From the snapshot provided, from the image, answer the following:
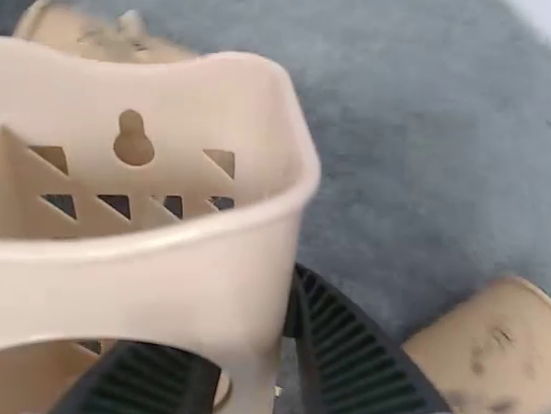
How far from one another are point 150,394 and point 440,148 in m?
0.249

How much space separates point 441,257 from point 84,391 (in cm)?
24.6

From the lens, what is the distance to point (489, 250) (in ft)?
0.989

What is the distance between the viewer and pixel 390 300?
0.932 feet

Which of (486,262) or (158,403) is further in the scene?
(486,262)

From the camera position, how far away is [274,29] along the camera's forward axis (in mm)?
270

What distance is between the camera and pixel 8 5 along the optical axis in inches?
9.52

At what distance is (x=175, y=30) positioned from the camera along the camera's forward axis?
256 mm

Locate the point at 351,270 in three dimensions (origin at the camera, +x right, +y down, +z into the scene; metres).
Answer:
(0.043, 0.036, 0.278)

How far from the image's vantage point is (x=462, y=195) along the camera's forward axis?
0.297 m

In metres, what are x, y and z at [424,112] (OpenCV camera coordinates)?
(0.090, -0.057, 0.292)

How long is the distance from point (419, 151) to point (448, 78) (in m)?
0.050

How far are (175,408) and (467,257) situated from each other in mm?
249

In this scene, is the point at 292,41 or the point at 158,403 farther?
the point at 292,41

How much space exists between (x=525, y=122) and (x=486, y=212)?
0.065 meters

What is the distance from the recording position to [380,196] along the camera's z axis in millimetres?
284

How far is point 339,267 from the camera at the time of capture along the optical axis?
0.907ft

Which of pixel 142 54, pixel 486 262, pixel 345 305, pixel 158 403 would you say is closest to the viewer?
pixel 158 403

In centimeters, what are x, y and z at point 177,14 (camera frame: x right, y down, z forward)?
(-5.2, -10.1, 25.7)

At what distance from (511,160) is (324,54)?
13.7 centimetres

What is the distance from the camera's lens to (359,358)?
98 millimetres

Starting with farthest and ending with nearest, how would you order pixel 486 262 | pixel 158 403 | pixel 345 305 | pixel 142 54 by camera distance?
pixel 486 262 → pixel 142 54 → pixel 345 305 → pixel 158 403

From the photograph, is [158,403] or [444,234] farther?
[444,234]
